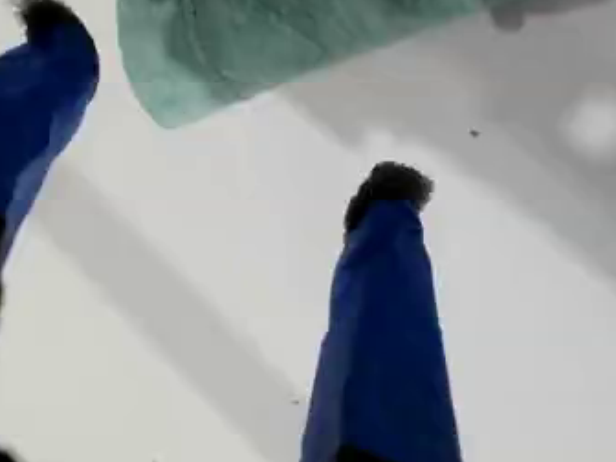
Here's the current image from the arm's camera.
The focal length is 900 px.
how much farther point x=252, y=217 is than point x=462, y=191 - 3.2 cm
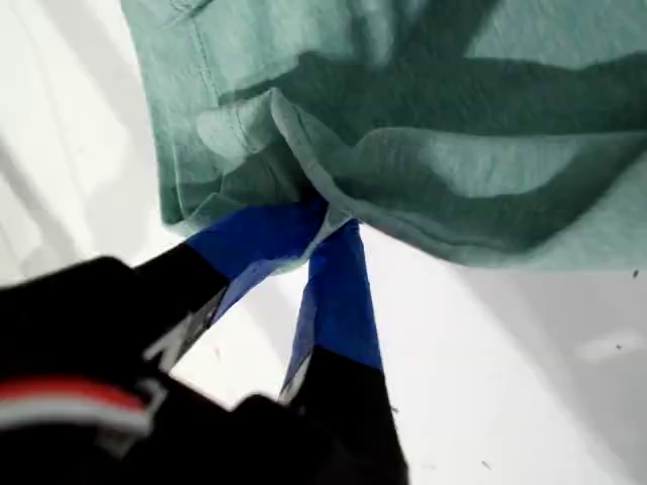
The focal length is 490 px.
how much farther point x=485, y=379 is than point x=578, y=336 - 3.1 cm
